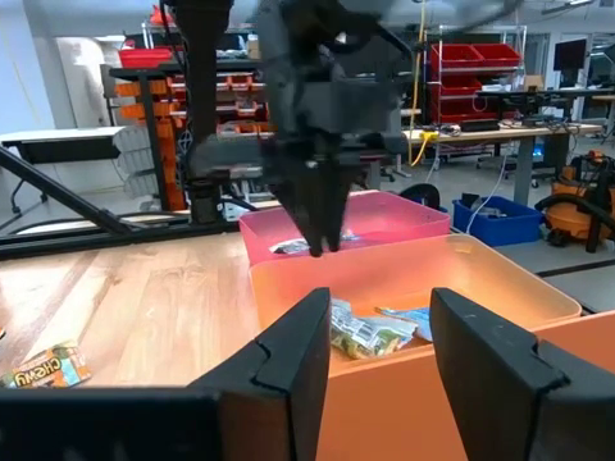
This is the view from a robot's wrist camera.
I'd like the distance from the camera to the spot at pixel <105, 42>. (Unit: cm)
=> 444.7 centimeters
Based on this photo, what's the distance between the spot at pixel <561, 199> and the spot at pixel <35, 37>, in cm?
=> 484.8 centimeters
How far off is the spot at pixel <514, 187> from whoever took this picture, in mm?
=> 3302 millimeters
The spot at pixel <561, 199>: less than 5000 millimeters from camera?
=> Yes
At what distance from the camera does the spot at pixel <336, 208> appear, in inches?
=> 13.6 inches
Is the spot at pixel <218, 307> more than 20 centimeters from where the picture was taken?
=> Yes
